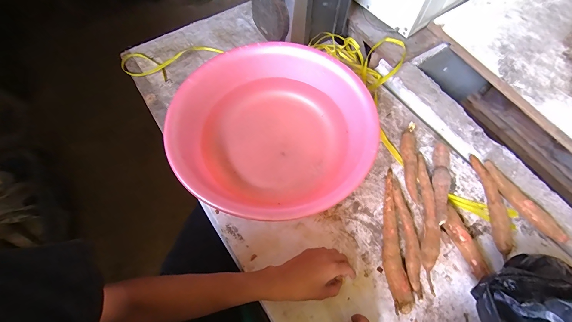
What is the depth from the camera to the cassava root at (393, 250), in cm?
53.6
